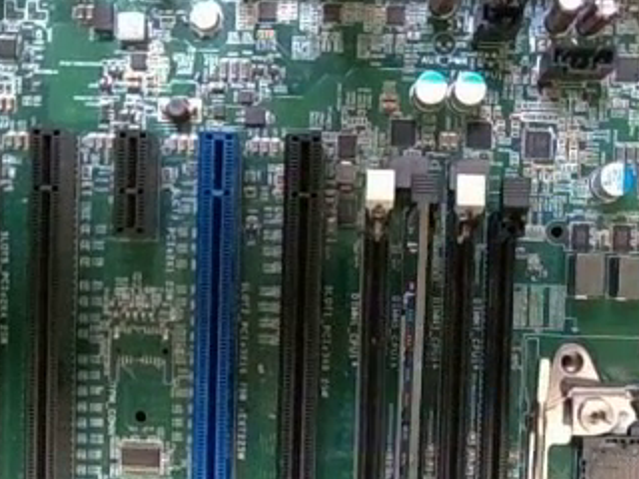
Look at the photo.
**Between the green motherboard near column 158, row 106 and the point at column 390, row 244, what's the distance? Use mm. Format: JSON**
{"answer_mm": 67}

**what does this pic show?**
A close-up of a green computer motherboard with expansion slots, memory slots and lots of small components.

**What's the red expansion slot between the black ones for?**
There's no red slot there; the colored one is blue.

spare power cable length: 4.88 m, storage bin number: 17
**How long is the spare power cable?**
4.88 m

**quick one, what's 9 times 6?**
54

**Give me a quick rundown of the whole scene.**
It's a close view of a green circuit board with several long vertical slots, one of them blue and the rest mostly black. To the right are narrower memory slots with white and black latches, one of which seems to hold a module. Capacitors and small chips fill the top, and a metal bracket with a screw sits at the lower right.

